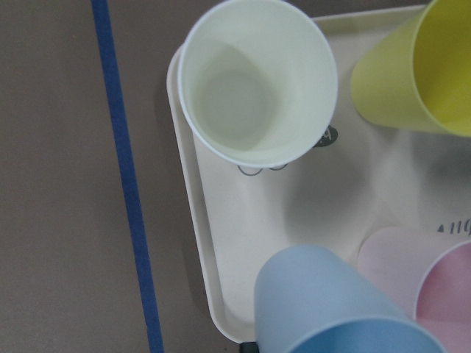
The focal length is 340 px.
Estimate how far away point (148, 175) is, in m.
0.239
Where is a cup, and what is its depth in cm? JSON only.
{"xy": [257, 73], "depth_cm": 23.3}
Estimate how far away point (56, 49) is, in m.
0.222
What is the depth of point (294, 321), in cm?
13.2
